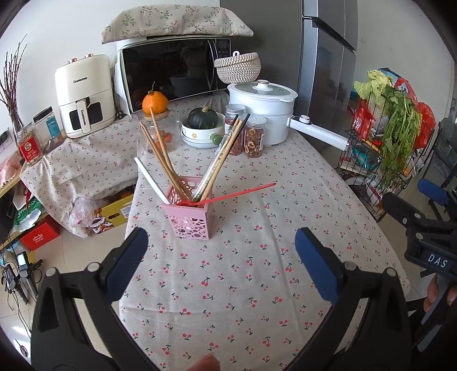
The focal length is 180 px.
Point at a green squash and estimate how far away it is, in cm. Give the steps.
Location: (202, 118)
Opposite edges: (187, 118), (218, 117)
Span in the image = sqrt((218 - 187)^2 + (118 - 117)^2) = 31 px
Real span ≈ 9.7 cm
Distance from the camera = focal length * real span / span in the image = 180 * 9.7 / 31 = 56.3 cm
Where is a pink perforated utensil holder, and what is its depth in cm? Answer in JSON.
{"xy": [189, 222], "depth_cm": 29.2}
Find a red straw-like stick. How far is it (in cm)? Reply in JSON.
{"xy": [194, 204], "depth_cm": 27.3}
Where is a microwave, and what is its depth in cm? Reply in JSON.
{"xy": [178, 64], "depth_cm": 53.8}
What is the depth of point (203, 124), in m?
0.53
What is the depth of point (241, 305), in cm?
22.8
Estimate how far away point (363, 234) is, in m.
0.30
